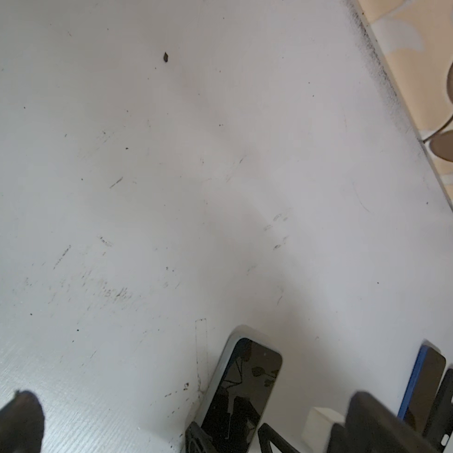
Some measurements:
hmm, the phone at pixel [229, 414]... left of my hand or right?

right

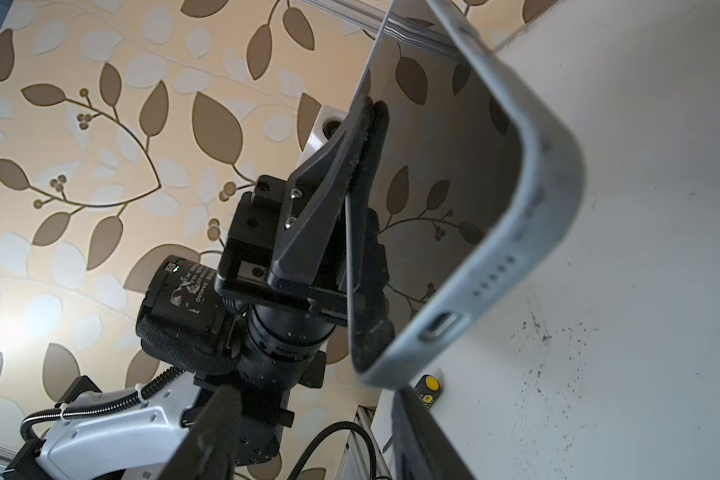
hmm, the phone... left of my hand or right?

right

